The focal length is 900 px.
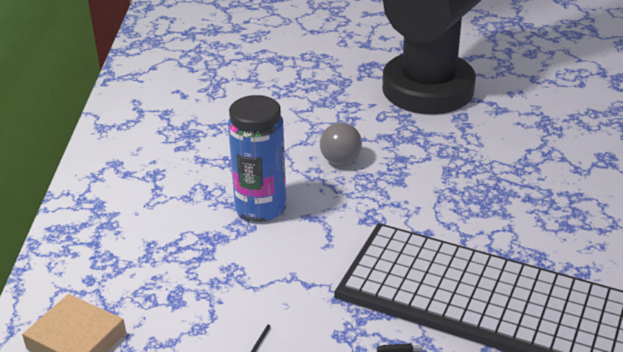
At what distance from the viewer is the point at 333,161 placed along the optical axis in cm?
118.0

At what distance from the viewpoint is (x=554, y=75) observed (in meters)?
1.385

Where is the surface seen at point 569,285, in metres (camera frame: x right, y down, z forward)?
(0.282, 0.120, 0.985)

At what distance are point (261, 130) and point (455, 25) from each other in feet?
1.251

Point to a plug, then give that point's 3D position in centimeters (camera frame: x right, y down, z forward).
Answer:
[399, 347], at (9.0, 17.7, 92.5)

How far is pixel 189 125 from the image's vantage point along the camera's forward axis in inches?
50.58

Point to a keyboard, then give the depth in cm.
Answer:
(482,295), 97.4 cm

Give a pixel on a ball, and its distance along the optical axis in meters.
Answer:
[341,144], 1.164 meters

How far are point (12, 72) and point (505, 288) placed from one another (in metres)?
0.884

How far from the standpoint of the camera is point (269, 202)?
3.564 feet

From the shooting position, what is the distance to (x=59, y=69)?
1691 millimetres

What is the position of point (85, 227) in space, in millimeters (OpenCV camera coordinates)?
(-277, 63, 1104)

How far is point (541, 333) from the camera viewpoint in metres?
0.929

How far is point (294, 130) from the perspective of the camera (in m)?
1.270

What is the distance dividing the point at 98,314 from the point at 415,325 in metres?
0.337

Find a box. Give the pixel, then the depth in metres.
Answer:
(74, 328), 0.936 metres

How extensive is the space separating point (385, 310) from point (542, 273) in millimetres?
184

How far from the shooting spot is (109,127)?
1284 mm

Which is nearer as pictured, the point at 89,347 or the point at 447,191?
the point at 89,347

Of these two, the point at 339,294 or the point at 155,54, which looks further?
the point at 155,54

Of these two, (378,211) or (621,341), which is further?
(378,211)
